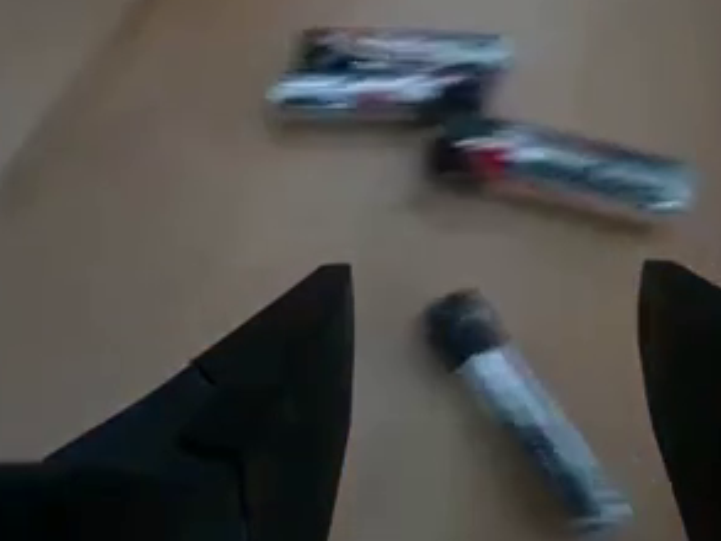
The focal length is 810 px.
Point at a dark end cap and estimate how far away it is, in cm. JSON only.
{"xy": [463, 325], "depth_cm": 13.9}
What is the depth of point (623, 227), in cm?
16.2
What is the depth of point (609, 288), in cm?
15.3
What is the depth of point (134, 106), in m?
0.158
